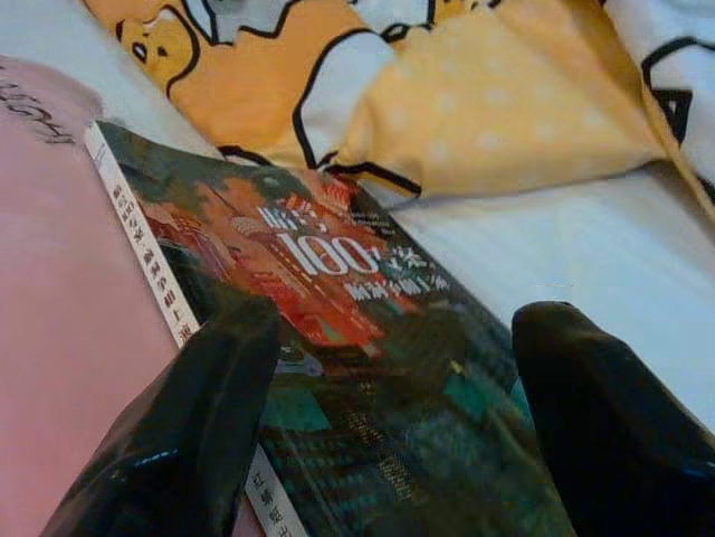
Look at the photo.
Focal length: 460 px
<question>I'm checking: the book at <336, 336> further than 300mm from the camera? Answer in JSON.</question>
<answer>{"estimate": false}</answer>
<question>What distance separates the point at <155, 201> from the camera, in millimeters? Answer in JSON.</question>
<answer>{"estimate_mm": 160}</answer>
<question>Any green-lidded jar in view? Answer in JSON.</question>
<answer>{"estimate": false}</answer>
